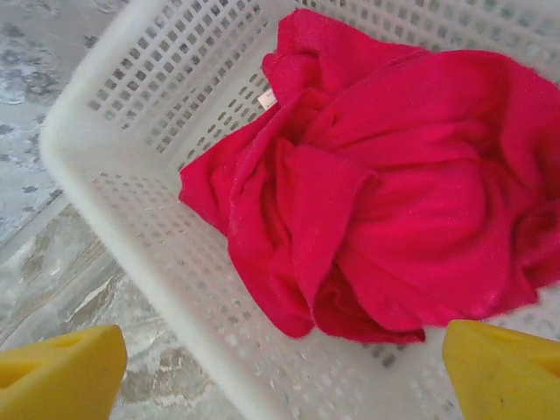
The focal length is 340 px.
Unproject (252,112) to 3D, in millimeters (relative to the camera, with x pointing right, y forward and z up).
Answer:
(-27, 319, 92)

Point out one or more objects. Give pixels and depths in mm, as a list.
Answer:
- red t-shirt [376, 192]: 179 mm
- white lattice basket [105, 175]: 261 mm

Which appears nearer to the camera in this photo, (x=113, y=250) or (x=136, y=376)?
(x=113, y=250)

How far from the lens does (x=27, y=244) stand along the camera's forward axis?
37.9 centimetres

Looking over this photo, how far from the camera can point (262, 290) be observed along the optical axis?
0.732 feet

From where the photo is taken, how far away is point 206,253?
257mm

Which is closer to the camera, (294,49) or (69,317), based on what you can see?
(294,49)

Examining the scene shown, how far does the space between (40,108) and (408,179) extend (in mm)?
332

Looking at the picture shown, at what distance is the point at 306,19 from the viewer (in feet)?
0.910

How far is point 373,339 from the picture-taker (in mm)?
213

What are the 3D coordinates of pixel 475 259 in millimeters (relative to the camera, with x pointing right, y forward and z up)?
(93, 162, -23)

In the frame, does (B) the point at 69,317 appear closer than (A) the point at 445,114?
No

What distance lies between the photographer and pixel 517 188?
178mm

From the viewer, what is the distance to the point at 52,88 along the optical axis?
12.17 inches

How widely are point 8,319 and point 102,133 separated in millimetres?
249

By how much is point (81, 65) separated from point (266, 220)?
18.9cm

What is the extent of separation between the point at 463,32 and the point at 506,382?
20.3cm

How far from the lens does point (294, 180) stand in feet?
0.685
